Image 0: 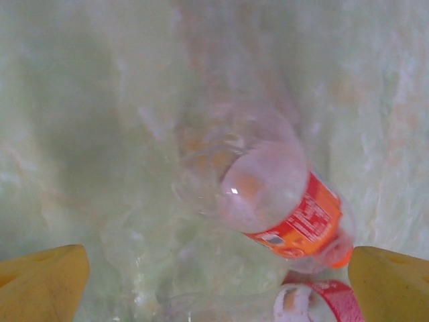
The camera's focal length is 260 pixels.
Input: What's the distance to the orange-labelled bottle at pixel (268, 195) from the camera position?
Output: ~12.2 cm.
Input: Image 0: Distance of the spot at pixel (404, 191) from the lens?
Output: ~29.6 cm.
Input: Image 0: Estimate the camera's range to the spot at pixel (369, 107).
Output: ~22.8 cm.
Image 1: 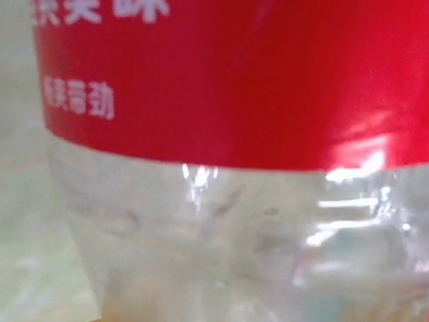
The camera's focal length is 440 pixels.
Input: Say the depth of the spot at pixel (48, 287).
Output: ~24.3 cm.
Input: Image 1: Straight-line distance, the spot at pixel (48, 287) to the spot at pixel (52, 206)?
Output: ~4.4 cm.
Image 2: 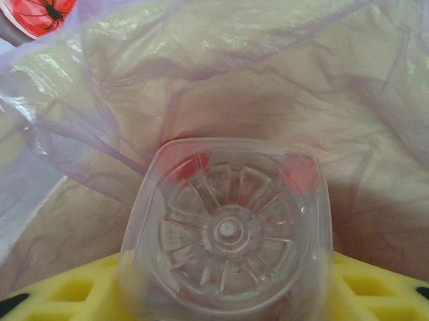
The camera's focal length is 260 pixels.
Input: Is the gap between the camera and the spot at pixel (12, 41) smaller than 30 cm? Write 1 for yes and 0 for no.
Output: 1
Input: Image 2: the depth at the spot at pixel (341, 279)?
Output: ~6.7 cm.
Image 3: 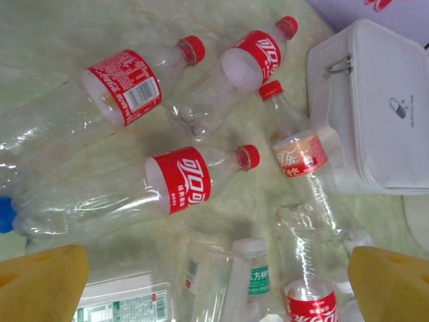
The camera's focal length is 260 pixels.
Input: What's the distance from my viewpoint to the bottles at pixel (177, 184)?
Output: ~24.4 cm.
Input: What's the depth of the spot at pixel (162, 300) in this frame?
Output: ~22.7 cm.
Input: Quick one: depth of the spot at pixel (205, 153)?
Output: ~27.5 cm.
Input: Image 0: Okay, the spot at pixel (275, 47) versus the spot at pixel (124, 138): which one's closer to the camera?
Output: The spot at pixel (124, 138).
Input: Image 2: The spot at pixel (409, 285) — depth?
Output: ~6.3 cm.
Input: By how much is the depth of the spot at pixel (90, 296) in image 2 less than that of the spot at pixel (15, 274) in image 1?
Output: 17.6 cm.
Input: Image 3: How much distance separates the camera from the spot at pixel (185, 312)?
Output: ~26.6 cm.
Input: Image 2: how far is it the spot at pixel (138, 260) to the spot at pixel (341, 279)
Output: ~5.3 cm.
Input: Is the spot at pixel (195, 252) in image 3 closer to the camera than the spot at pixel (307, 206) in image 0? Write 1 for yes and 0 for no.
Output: 0
